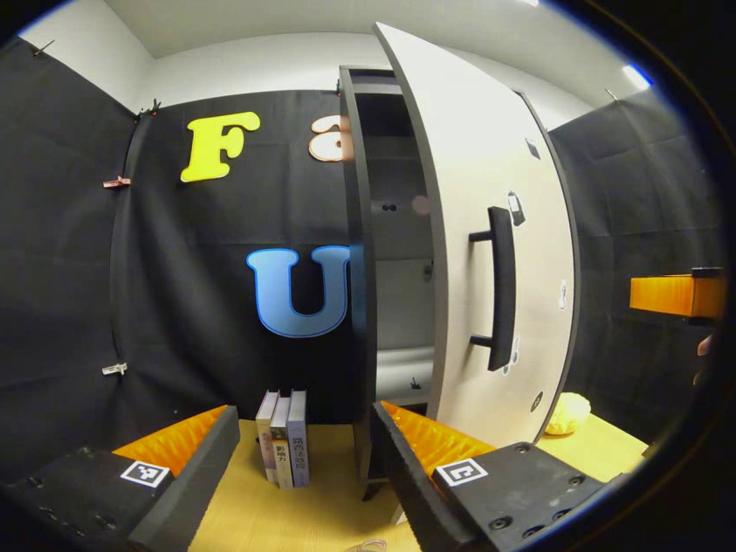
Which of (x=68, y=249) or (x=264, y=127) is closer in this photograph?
(x=68, y=249)

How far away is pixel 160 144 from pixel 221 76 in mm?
445

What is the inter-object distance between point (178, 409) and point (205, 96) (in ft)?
4.442

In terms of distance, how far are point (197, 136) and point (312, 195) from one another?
0.499 m

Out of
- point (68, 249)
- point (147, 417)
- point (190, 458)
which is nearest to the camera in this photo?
point (190, 458)

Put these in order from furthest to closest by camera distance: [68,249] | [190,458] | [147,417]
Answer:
[147,417]
[68,249]
[190,458]

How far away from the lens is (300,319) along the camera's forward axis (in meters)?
0.780

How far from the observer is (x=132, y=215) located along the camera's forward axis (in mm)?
661

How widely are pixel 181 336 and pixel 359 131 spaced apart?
806 millimetres

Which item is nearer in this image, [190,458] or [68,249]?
[190,458]

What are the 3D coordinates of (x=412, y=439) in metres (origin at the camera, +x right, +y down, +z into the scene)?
(0.025, 0.083, 0.106)

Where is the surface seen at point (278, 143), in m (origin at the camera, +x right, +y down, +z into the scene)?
(-0.271, -0.503, 0.797)

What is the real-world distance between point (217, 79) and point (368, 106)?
0.850 metres

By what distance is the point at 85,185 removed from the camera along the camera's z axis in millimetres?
457

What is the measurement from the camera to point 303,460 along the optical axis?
0.447 metres

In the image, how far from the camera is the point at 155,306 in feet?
2.262

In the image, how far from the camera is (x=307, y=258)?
2.609ft

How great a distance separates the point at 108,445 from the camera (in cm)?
41.3

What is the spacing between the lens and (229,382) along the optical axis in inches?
28.90

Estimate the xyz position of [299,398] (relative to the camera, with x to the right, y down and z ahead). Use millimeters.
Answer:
(-134, 303, 538)

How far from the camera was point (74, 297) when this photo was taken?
43.9 cm

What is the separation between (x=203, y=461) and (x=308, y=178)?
864 millimetres

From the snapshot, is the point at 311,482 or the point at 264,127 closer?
the point at 311,482
